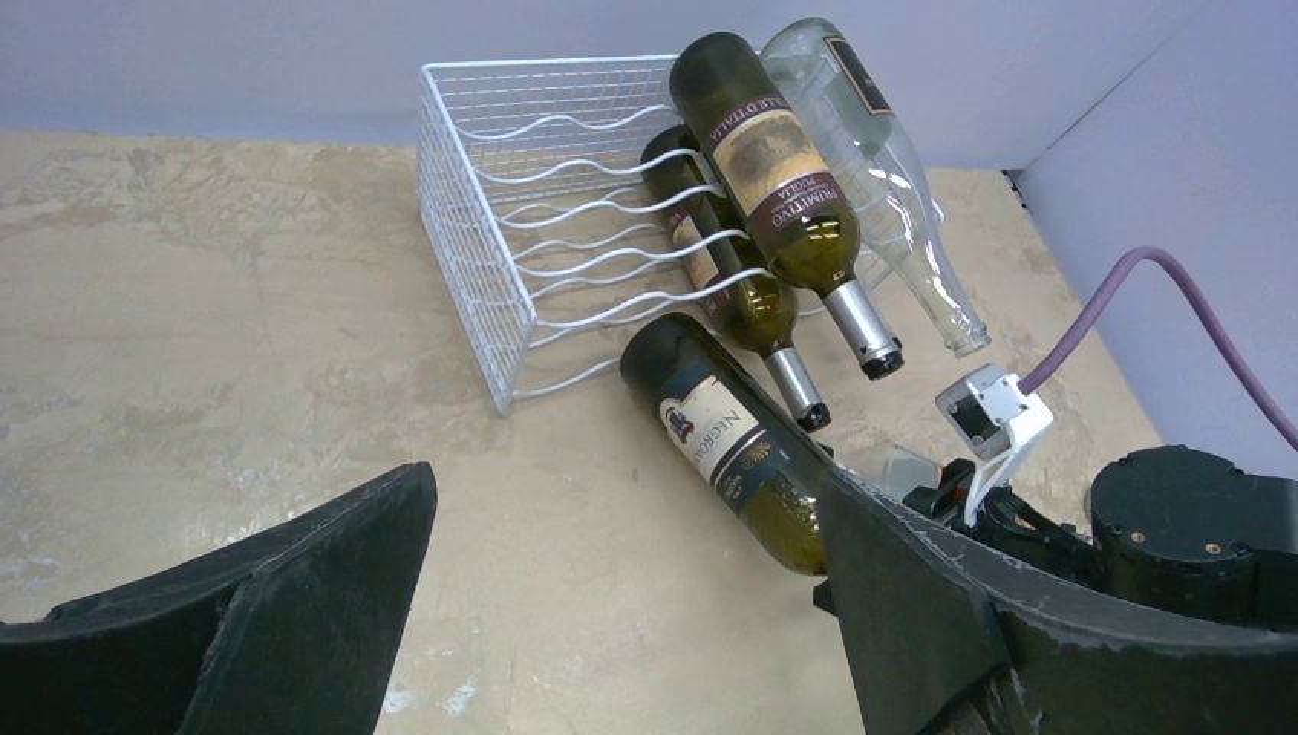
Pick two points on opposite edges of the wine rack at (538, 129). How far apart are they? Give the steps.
True size ≈ 22.2 cm
Opposite edges: (513, 62), (624, 324)
Size in the image = √((624 − 513)² + (324 − 62)²) = 285 px
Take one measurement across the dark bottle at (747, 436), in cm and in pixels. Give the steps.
True size ≈ 6.8 cm
Opposite edges: (705, 475), (778, 409)
Size in the image = √((778 − 705)² + (475 − 409)²) = 98 px
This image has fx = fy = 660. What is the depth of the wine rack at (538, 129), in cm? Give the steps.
Distance = focal length × true size / size in the image = 660 × 22.2 / 285 = 51.4 cm
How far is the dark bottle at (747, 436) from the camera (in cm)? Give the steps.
Distance = focal length × true size / size in the image = 660 × 6.8 / 98 = 45.8 cm
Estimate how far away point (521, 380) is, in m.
0.517
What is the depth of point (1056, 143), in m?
0.882
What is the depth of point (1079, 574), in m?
0.311
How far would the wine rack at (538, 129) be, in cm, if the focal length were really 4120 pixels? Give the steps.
Distance = focal length × true size / size in the image = 4120 × 22.2 / 285 = 320.9 cm
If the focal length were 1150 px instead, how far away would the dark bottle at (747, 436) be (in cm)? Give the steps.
Distance = focal length × true size / size in the image = 1150 × 6.8 / 98 = 79.8 cm
